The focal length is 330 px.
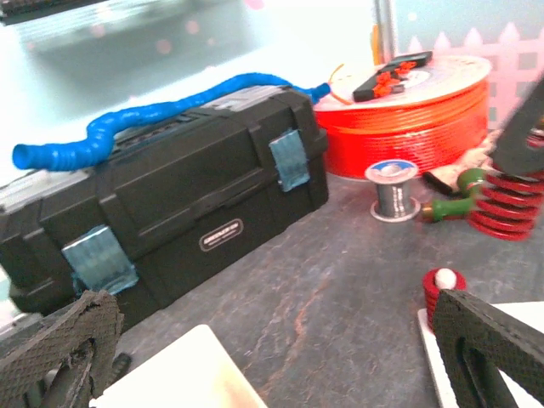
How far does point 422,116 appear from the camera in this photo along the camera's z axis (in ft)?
1.601

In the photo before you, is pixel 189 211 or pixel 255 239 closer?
pixel 189 211

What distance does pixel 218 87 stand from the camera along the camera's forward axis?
575 millimetres

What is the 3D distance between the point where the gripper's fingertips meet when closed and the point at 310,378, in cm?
22.8

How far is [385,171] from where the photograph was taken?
448 millimetres

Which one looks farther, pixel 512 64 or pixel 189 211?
pixel 512 64

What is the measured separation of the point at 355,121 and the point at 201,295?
34.2cm

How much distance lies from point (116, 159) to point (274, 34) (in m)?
0.436

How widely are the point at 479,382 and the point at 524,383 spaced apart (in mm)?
22

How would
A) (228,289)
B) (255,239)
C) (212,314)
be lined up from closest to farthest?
(212,314) < (228,289) < (255,239)

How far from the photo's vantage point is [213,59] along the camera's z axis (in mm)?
602

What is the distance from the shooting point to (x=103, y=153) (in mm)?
371

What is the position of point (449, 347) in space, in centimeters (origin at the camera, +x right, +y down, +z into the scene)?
(4.5, 3.6, 8.5)

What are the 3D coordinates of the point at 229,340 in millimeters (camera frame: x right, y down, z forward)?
(-50, 141, 351)

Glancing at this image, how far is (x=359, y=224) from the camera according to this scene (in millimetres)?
469

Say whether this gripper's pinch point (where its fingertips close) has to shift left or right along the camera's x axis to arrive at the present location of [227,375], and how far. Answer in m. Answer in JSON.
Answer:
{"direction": "left", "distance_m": 0.039}

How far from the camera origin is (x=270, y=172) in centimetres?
43.3

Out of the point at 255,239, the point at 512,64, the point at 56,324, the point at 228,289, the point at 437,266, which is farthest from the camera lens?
the point at 512,64

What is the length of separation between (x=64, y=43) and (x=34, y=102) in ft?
0.314

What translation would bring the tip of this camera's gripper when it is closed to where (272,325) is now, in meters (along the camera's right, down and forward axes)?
(-0.006, 0.092, 0.259)

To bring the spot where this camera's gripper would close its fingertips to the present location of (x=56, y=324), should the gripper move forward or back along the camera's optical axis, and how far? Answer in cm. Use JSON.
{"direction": "back", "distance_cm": 2.3}

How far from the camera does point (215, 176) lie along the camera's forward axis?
1.302 feet

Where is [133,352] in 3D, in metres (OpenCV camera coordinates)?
(-0.164, 0.164, 0.373)

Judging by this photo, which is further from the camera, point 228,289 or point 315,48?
point 315,48

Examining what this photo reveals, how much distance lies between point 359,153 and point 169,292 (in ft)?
1.154

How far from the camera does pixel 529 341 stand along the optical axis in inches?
2.56

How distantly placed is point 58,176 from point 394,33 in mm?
747
